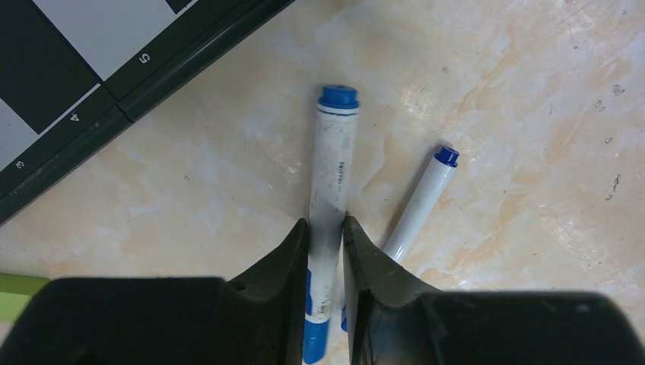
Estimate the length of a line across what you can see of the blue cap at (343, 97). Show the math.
True size ≈ 1.3 cm
Edges: (322, 94), (356, 99)
Apparent size = √((356 − 322)² + (99 − 94)²) = 34 px
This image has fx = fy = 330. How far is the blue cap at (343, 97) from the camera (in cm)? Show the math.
Depth = focal length × true size ÷ apparent size = 330 × 1.3 ÷ 34 = 12.6 cm
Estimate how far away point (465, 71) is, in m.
0.118
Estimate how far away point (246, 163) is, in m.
0.143
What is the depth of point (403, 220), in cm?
14.3
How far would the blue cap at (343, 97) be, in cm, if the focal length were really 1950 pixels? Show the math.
Depth = focal length × true size ÷ apparent size = 1950 × 1.3 ÷ 34 = 74.6 cm
